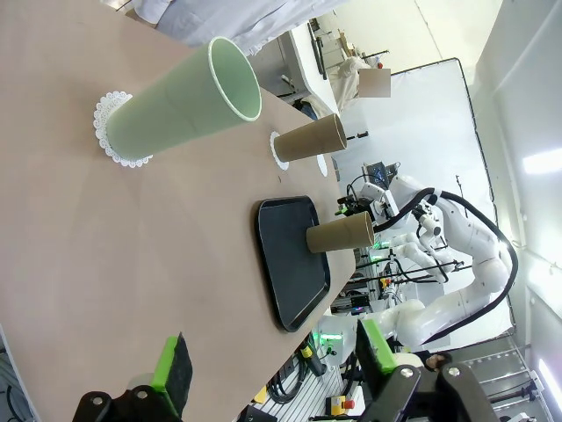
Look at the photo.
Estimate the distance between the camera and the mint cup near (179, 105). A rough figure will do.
26 cm
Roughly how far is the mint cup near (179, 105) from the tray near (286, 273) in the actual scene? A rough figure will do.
45 cm
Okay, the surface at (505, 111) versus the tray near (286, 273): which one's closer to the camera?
The tray near (286, 273)
